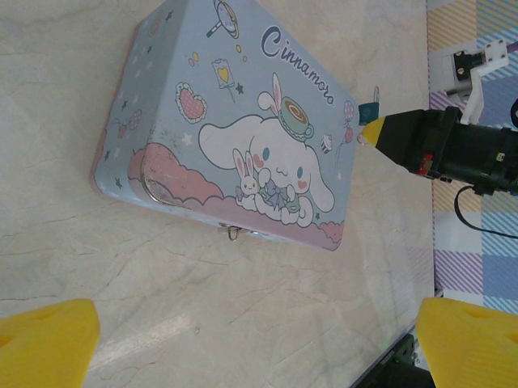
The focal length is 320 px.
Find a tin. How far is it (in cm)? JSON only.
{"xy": [235, 105], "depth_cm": 17.2}
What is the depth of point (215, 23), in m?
0.162
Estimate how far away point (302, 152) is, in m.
0.216
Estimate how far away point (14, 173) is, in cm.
16.4
